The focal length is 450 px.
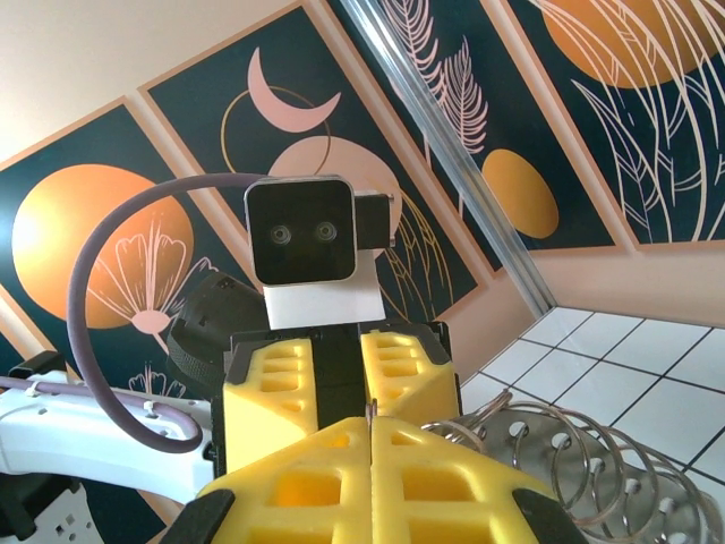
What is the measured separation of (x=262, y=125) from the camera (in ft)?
2.536

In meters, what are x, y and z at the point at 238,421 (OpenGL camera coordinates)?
(-0.033, -0.039, -0.120)

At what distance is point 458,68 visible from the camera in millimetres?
715

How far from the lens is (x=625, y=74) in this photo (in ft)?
1.603

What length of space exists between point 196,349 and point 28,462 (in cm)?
17.7

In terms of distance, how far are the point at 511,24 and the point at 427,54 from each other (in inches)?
8.06

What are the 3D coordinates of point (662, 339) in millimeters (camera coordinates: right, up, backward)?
(405, -85, -598)

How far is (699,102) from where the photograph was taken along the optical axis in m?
0.443

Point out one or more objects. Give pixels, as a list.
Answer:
- keyring (504, 448)

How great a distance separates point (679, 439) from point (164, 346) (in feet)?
2.347

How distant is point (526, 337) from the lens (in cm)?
82.1

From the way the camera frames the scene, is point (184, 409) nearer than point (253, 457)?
No

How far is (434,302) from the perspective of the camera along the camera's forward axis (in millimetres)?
861

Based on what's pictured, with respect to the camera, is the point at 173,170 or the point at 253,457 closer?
the point at 253,457

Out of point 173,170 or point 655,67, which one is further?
point 173,170

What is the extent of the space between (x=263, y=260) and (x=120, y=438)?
0.196 meters

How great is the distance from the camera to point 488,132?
2.449ft

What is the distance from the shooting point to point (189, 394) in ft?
2.479
